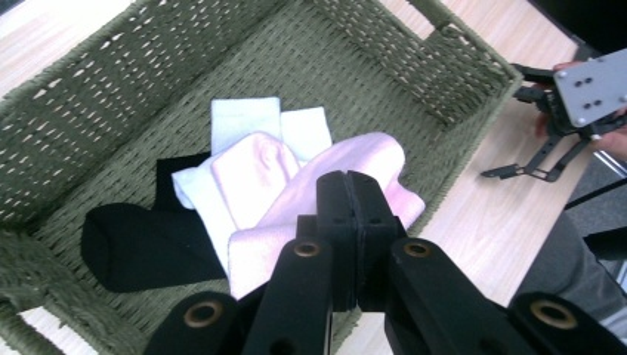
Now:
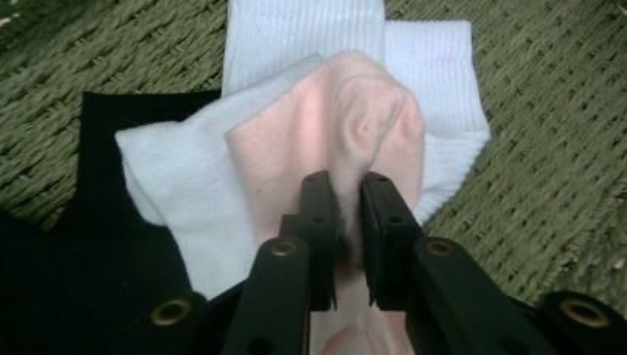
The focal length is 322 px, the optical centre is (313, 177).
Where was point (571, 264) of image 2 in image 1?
hidden
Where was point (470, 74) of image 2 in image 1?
[326, 130]
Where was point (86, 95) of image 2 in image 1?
[157, 161]
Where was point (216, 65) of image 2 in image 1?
[208, 140]
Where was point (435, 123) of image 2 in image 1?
[308, 155]
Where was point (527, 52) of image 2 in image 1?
[358, 114]
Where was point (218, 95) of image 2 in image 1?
[210, 154]
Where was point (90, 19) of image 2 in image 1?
[153, 127]
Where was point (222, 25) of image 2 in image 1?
[209, 122]
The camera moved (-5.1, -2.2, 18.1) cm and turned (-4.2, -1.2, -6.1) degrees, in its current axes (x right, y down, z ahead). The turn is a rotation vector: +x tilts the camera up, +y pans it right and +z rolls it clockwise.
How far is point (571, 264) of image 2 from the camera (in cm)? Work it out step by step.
Same point in image 1: hidden, so can't triangulate
Depth by eye ~ 16.3 cm
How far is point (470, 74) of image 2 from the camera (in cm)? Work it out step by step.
Same point in image 1: (326, 130)
Lens distortion: small
Corrected for the turn = (326, 130) rotated by (4.2, 1.2, 6.1) degrees = (339, 108)
Disparity in x = 339 - 470 = -131 px
Pixels from centre = 339 - 313 = 26 px
Depth = (focal length * move right - pixels from centre * move ahead) / disparity = (322 * (-5.1) - 26 * 18.1) / (-131) = (-1642.2 - 470.6) / (-131) = -2112.8 / (-131) = 16.1 cm
